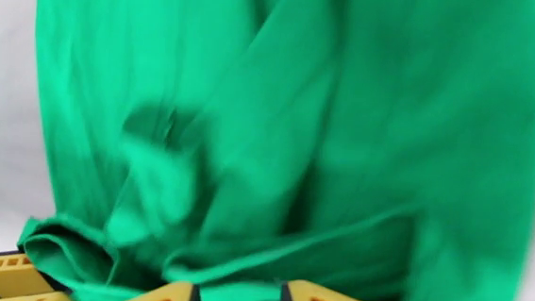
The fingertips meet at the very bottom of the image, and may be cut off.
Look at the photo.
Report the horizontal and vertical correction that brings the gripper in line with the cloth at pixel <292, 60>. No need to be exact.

1 centimetre to the right, 4 centimetres up

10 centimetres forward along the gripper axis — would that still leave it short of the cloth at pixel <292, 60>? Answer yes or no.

no

